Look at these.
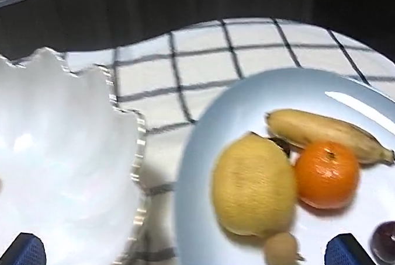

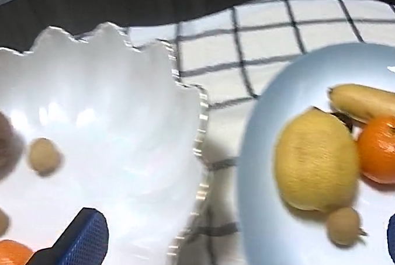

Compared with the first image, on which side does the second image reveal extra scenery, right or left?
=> left
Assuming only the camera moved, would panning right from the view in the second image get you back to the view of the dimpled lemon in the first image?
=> yes
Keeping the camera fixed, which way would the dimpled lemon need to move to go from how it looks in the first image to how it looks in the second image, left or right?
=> right
